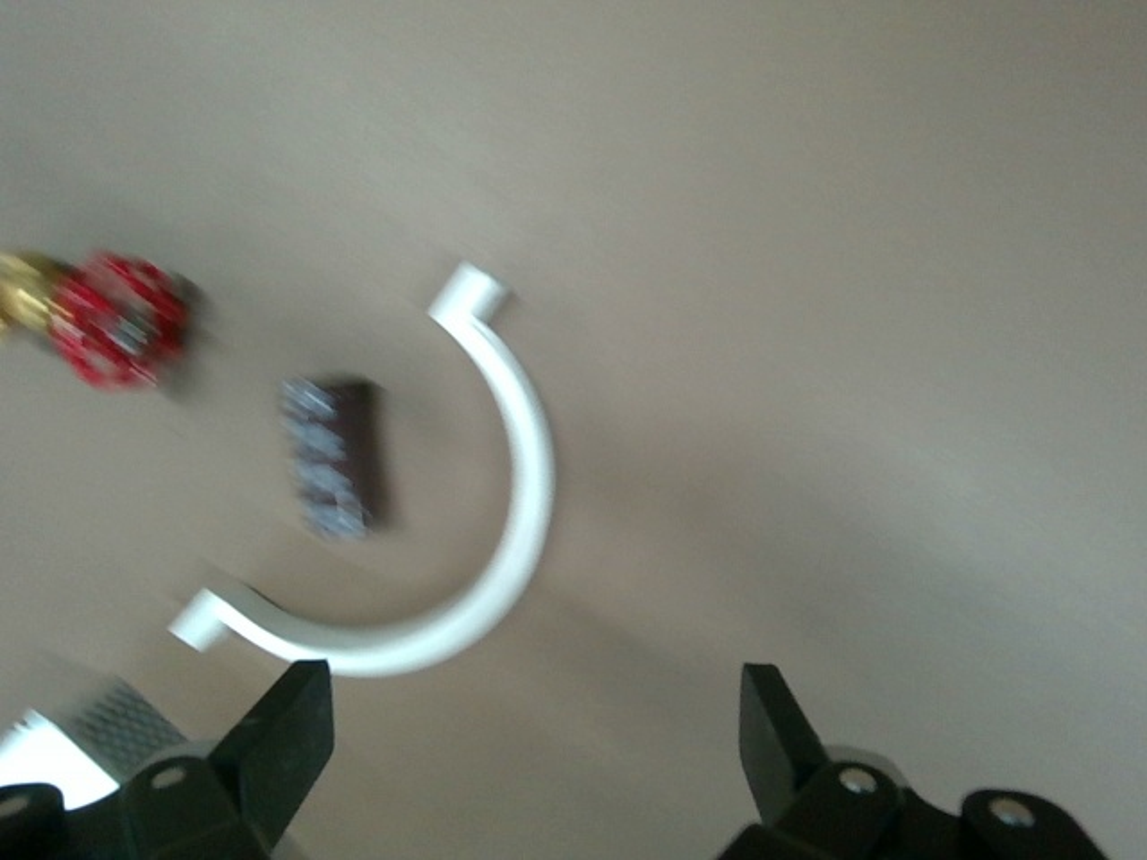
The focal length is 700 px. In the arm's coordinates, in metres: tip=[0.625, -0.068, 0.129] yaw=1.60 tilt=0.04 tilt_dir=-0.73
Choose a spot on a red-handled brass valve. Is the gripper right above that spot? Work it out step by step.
Red-handled brass valve: pixel (113, 314)
Where the gripper would land: (563, 547)
Error right in the picture ≈ -0.160 m
Error up in the picture ≈ 0.101 m
Picture right, in the arm's axes = (cos(yaw), sin(yaw)) = (cos(1.60), sin(1.60)) = (-0.029, 1.000)
Picture up, in the arm's axes = (-sin(yaw), cos(yaw)) = (-1.000, -0.029)
Move = error right × picture right + error up × picture up = -0.160 × (-0.029, 1.000) + 0.101 × (-1.000, -0.029) = (-0.096, -0.163) m
Target = tip + move = (0.625, -0.068) + (-0.096, -0.163) = (0.529, -0.231) m
Distance to move = √((-0.096)² + (-0.163)²) = 0.189 m
Lined up (within 0.02 m)? 0.189 ≥ 0.02, so no
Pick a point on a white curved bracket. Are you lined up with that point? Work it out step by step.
White curved bracket: pixel (404, 645)
Where the gripper would land: (563, 547)
Error right in the picture ≈ -0.067 m
Error up in the picture ≈ -0.037 m
Picture right, in the arm's axes = (cos(yaw), sin(yaw)) = (cos(1.60), sin(1.60)) = (-0.029, 1.000)
Picture up, in the arm's axes = (-sin(yaw), cos(yaw)) = (-1.000, -0.029)
Move = error right × picture right + error up × picture up = -0.067 × (-0.029, 1.000) + (-0.037) × (-1.000, -0.029) = (0.039, -0.066) m
Target = tip + move = (0.625, -0.068) + (0.039, -0.066) = (0.664, -0.134) m
Distance to move = √(0.039² + (-0.066)²) = 0.077 m
Lined up (within 0.02 m)? 0.077 ≥ 0.02, so no
